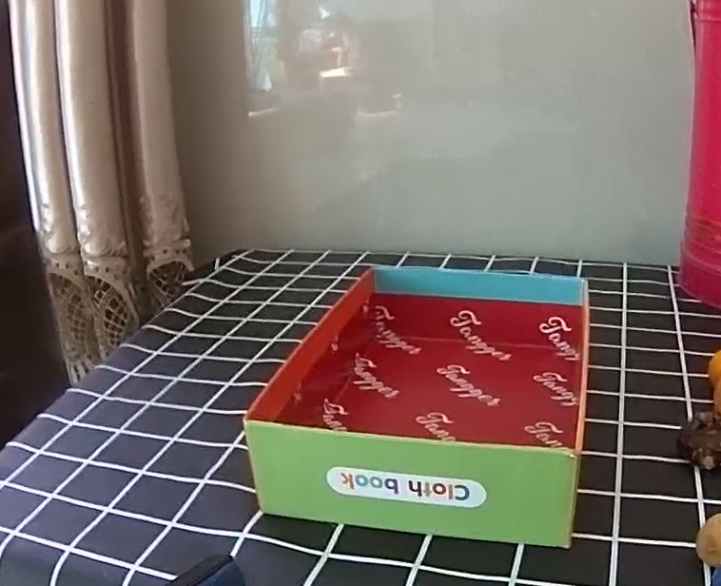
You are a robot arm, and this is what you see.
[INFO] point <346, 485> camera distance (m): 0.337
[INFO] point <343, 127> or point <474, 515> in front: point <474, 515>
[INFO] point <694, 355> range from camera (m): 0.500
